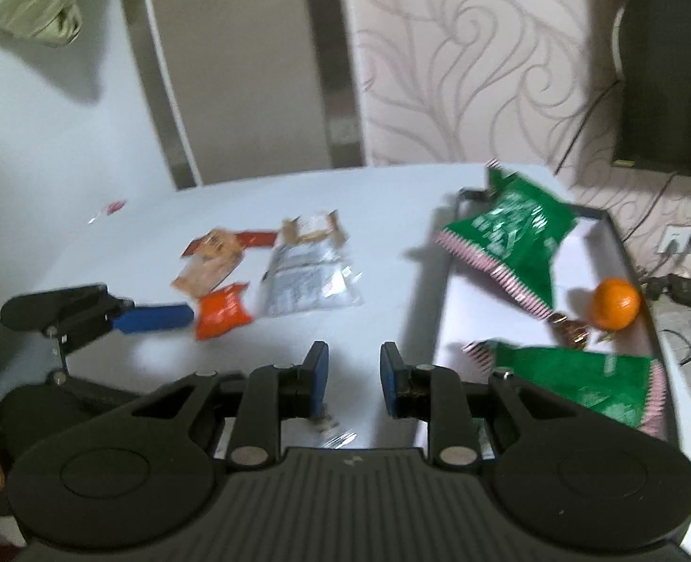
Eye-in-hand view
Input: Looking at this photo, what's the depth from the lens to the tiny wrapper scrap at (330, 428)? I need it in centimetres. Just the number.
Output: 21.3
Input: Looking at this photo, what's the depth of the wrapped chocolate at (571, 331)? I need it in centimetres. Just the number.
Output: 22.2
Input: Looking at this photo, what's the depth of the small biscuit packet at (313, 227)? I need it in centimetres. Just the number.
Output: 34.9
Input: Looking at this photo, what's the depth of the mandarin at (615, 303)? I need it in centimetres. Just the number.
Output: 21.2
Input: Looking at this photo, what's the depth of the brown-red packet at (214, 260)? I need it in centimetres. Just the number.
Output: 33.2
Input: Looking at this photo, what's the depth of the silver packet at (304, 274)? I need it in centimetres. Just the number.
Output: 29.4
